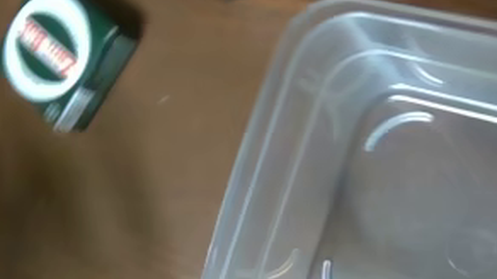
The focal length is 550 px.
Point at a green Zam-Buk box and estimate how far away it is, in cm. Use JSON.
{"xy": [67, 48], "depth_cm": 28.2}
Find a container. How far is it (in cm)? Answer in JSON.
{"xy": [465, 142], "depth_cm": 23.6}
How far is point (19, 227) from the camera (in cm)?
33.4
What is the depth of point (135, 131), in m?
0.300
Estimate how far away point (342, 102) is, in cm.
25.6
